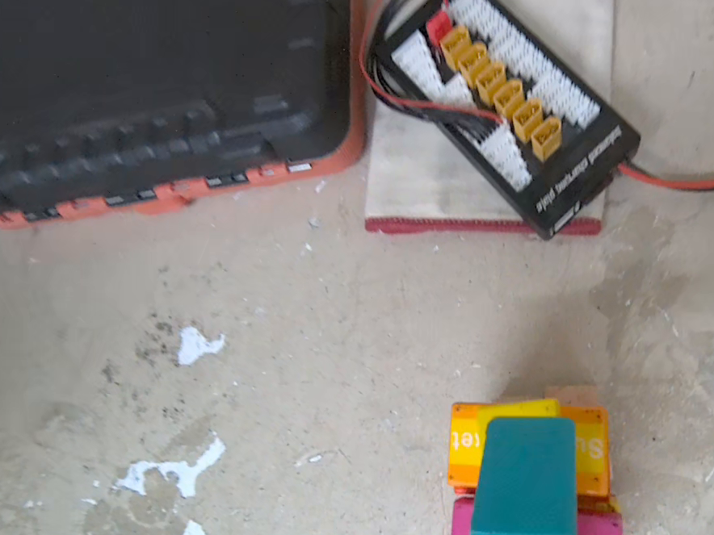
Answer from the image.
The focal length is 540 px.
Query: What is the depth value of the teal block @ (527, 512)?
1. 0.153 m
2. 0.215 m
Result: 1. 0.153 m
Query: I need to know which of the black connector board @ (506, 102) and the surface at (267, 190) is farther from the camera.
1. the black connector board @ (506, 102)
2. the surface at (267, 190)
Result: 2. the surface at (267, 190)
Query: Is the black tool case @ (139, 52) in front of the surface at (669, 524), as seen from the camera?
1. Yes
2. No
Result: 2. No
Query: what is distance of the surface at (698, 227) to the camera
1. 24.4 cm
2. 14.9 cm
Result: 1. 24.4 cm
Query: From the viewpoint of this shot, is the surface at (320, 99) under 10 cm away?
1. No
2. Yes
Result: 1. No
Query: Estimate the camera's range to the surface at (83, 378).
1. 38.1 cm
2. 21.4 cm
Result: 1. 38.1 cm
